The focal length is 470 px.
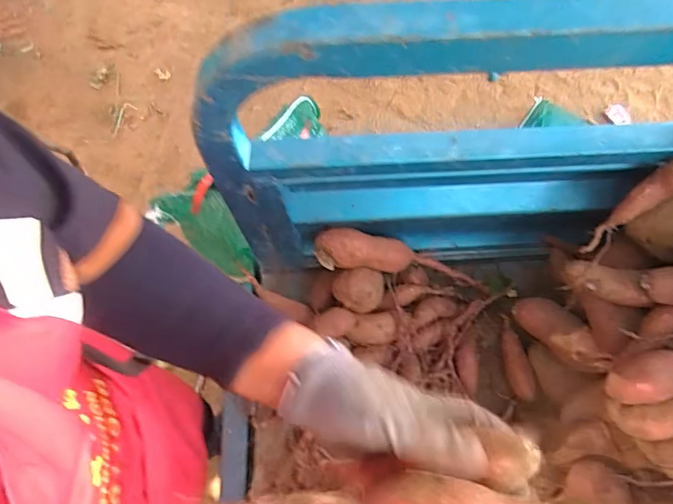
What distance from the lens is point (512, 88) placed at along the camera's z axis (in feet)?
5.842

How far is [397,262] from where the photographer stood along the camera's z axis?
26.73 inches

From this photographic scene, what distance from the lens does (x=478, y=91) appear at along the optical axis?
1.826 m

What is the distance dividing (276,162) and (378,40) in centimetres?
18.1

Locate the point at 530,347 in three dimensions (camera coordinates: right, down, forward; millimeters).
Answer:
(283, 139, 667)

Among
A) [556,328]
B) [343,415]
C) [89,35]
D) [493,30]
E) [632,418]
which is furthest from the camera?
[89,35]

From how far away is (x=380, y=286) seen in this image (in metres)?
0.682

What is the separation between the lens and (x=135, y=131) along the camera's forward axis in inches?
73.93

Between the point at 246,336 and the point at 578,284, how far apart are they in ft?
1.337

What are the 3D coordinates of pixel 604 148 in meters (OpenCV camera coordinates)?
(0.288, -0.111, 0.489)

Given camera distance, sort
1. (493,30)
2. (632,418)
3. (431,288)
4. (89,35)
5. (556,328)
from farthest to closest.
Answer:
(89,35) > (431,288) > (556,328) > (632,418) > (493,30)

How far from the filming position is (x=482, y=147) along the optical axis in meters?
0.491

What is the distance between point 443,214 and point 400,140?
0.488 ft

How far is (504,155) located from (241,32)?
11.29 inches

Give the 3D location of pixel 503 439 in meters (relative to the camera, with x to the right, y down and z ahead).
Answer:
(0.114, 0.127, 0.312)

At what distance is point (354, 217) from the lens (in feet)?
2.007

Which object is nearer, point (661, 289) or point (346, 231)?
point (661, 289)

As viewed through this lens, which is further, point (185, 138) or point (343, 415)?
point (185, 138)

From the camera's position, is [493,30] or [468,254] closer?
[493,30]

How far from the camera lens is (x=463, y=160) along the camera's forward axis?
19.54 inches

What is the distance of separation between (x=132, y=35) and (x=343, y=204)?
2224 millimetres

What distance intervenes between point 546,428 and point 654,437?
0.166m

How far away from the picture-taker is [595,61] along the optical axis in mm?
364
